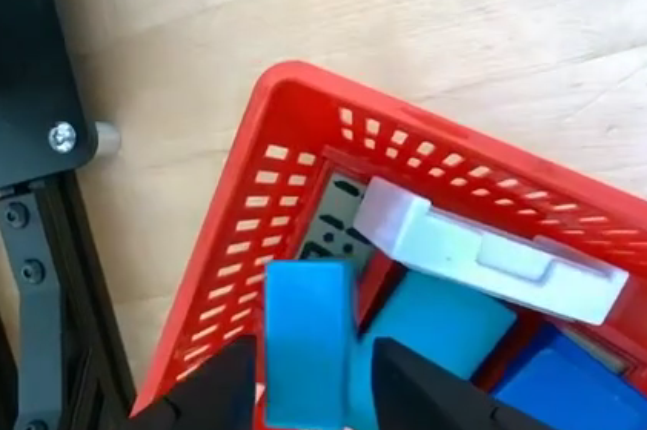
2 centimeters forward along the gripper axis — would that still leave it short of the teal block at <437, 327>?
(A) Yes (B) No
A

how far to the blue block at <306, 350> from gripper tips in each direction
Give it in centimeters.
left: 0.2 centimeters, up: 0.5 centimeters, back: 0.7 centimeters

Looking at the image, is the teal block at <437, 327> situated on the gripper's left or right?
(A) left (B) right
B

